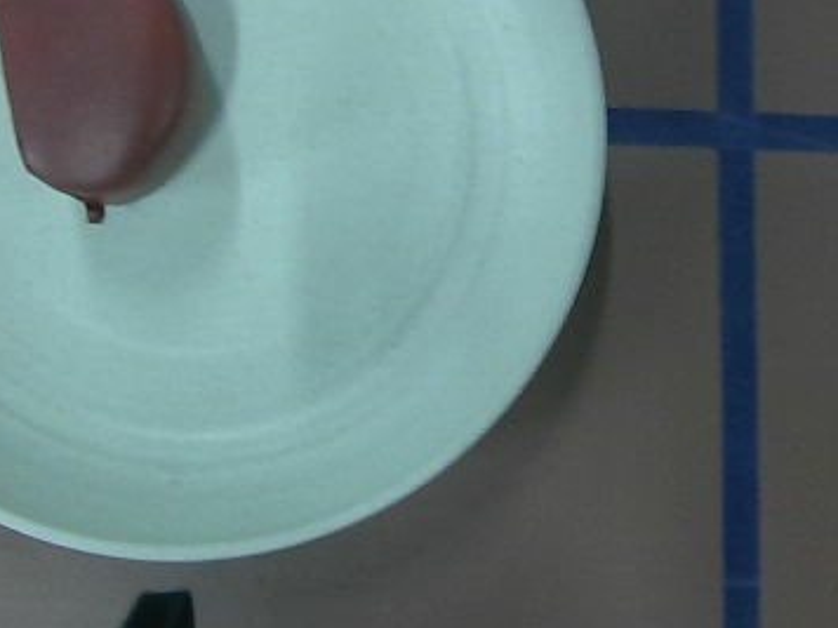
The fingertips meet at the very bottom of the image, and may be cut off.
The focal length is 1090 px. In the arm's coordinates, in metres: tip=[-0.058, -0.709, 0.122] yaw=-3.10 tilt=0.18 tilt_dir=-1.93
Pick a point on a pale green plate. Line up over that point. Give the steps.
Pale green plate: pixel (335, 245)
Spot straight below the gripper: (451, 477)
Offset right in the picture ≈ -0.030 m
Offset up in the picture ≈ 0.059 m
Picture right, in the arm's axes = (cos(yaw), sin(yaw)) = (cos(-3.10), sin(-3.10)) = (-0.999, -0.042)
Picture up, in the arm's axes = (-sin(yaw), cos(yaw)) = (0.042, -0.999)
Move = offset right · picture right + offset up · picture up = -0.030 · (-0.999, -0.042) + 0.059 · (0.042, -0.999) = (0.032, -0.058) m
Goal = tip + move = (-0.058, -0.709) + (0.032, -0.058) = (-0.026, -0.767) m
Length of the move = √(0.032² + (-0.058)²) = 0.066 m
Lined up before moving (within 0.02 m)? 0.066 ≥ 0.02, so no
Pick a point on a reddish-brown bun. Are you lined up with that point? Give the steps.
Reddish-brown bun: pixel (95, 88)
Spot straight below the gripper: (451, 477)
Offset right in the picture ≈ -0.081 m
Offset up in the picture ≈ 0.092 m
Picture right, in the arm's axes = (cos(yaw), sin(yaw)) = (cos(-3.10), sin(-3.10)) = (-0.999, -0.042)
Picture up, in the arm's axes = (-sin(yaw), cos(yaw)) = (0.042, -0.999)
Move = offset right · picture right + offset up · picture up = -0.081 · (-0.999, -0.042) + 0.092 · (0.042, -0.999) = (0.085, -0.089) m
Goal = tip + move = (-0.058, -0.709) + (0.085, -0.089) = (0.027, -0.798) m
Length of the move = √(0.085² + (-0.089)²) = 0.123 m
Lined up (within 0.02 m)? 0.123 ≥ 0.02, so no
